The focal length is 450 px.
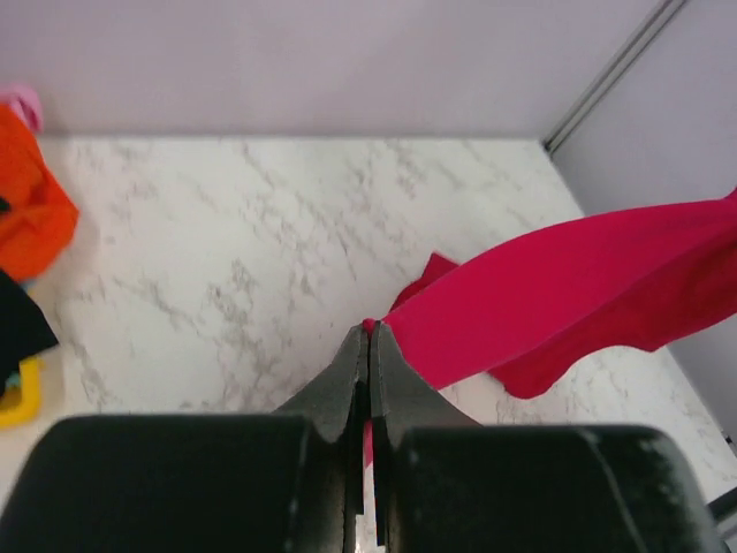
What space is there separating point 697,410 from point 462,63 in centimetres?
67.1

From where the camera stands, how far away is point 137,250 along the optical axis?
0.549 metres

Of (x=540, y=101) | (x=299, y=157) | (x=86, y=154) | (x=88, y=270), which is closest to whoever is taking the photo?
(x=88, y=270)

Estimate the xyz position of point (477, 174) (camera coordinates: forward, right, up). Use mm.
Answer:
(834, 189, 191)

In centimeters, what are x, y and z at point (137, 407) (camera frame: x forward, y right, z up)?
(46.4, -24.6, -13.4)

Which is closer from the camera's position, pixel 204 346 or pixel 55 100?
pixel 204 346

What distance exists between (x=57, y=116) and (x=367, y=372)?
660 millimetres

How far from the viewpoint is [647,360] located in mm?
735

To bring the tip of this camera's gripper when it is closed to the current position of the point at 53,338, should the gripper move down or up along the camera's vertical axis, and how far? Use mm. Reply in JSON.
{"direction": "down", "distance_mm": 37}

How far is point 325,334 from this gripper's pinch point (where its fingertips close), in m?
0.432

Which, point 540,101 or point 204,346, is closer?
point 204,346

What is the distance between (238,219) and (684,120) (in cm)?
75.2

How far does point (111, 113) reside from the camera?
0.592 m

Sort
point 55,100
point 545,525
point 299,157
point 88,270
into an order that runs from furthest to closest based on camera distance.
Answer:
point 299,157 → point 55,100 → point 88,270 → point 545,525

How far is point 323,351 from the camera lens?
0.561m

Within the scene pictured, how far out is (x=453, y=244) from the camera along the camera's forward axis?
0.724 metres

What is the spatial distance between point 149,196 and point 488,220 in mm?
530

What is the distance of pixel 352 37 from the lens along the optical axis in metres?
0.614

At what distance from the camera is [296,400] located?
0.085 m

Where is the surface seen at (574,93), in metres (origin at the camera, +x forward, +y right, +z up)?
(0.879, 0.391, 0.361)

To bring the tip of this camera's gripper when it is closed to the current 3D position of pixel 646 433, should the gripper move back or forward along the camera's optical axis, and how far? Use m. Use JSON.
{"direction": "back", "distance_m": 0.116}

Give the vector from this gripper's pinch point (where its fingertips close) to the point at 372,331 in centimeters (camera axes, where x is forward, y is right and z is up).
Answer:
(-1.6, 0.1, 0.3)

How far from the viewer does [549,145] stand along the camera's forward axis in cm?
98.9

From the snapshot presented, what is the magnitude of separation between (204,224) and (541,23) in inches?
23.52

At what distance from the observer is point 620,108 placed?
857 millimetres

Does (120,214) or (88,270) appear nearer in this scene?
(88,270)

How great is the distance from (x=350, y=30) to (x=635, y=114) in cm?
56.6
